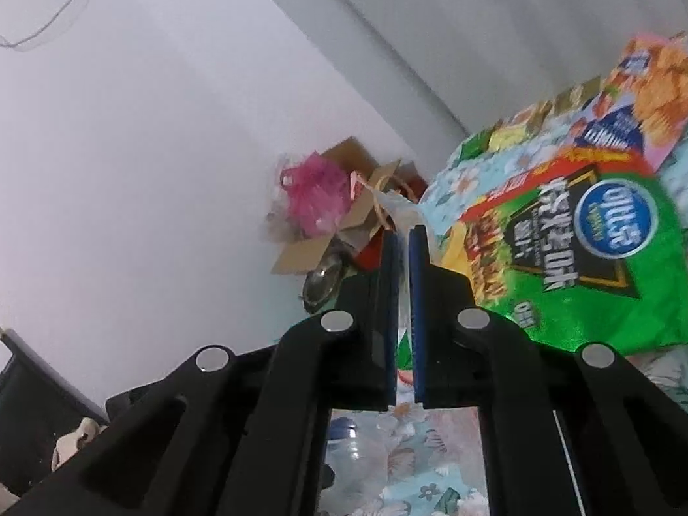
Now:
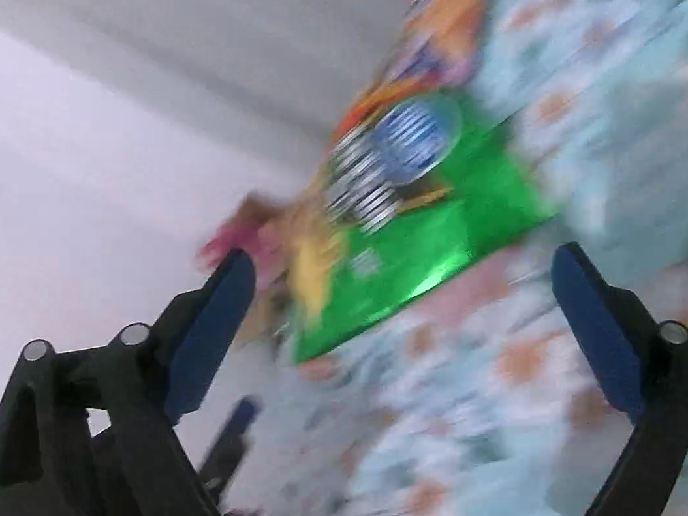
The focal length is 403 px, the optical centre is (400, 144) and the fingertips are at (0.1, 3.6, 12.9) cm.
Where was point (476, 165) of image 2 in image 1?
[660, 270]
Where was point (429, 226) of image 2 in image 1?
[593, 306]
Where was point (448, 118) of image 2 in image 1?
[650, 212]
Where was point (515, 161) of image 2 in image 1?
out of view
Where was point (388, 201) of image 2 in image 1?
[572, 267]
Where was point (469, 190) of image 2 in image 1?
[644, 291]
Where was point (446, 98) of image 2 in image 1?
[649, 187]
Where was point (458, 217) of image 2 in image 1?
[622, 310]
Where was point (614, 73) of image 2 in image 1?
out of view
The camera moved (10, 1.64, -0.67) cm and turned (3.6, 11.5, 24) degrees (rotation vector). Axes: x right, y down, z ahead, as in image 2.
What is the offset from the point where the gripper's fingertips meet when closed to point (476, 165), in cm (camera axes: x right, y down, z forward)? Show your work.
Match in image 1: (660, 270)
Lens distortion: too large to triangulate
Estimated depth ~ 24.8 cm
Right of the camera = (x - centre x) * depth / focal length = (476 - 400) * 24.8 / 403 = 4.7 cm
Down from the camera = (y - centre y) * depth / focal length = (165 - 144) * 24.8 / 403 = 1.3 cm
From the fingertips = (right, down, depth) - fingertips = (4.7, 1.3, 24.8) - (0.1, 3.6, 12.9) = (4.6, -2.3, 11.9) cm
Between the fingers? no
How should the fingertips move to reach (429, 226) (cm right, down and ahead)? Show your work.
Match in image 1: (593, 306)
Lens distortion: too large to triangulate
Estimated depth ~ 24.4 cm
Right of the camera = (x - centre x) * depth / focal length = (429 - 400) * 24.4 / 403 = 1.8 cm
Down from the camera = (y - centre y) * depth / focal length = (226 - 144) * 24.4 / 403 = 5.0 cm
From the fingertips = (right, down, depth) - fingertips = (1.8, 5.0, 24.4) - (0.1, 3.6, 12.9) = (1.7, 1.4, 11.5) cm
Between the fingers? no
